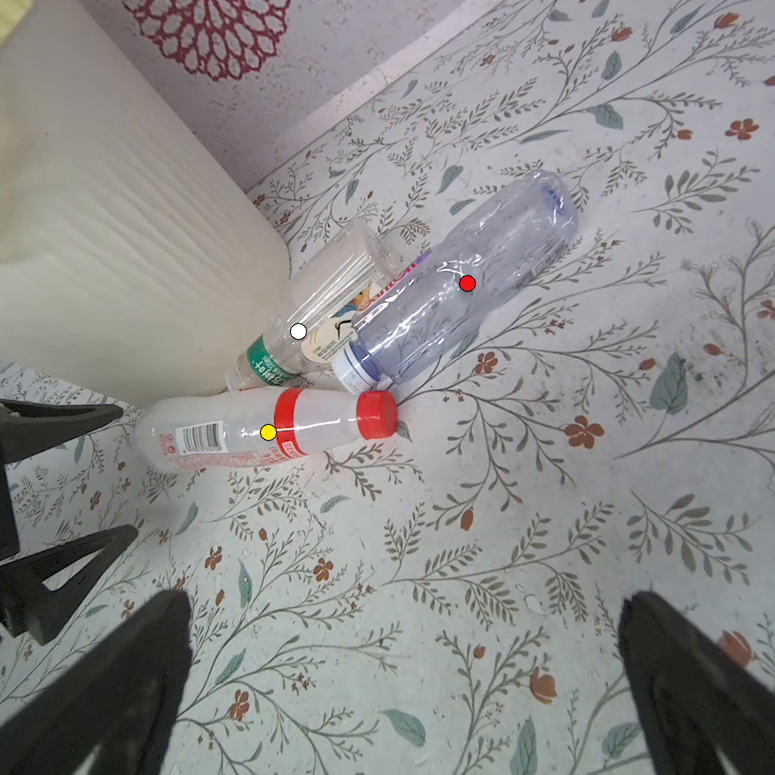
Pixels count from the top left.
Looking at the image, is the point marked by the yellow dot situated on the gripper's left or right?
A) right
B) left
B) left
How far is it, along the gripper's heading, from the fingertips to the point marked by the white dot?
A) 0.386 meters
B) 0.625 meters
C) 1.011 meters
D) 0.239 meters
D) 0.239 meters
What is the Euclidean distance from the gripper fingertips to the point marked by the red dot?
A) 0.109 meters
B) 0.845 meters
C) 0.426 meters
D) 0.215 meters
D) 0.215 meters
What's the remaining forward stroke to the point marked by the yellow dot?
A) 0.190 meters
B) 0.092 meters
A) 0.190 meters
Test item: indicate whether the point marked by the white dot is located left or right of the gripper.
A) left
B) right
A) left
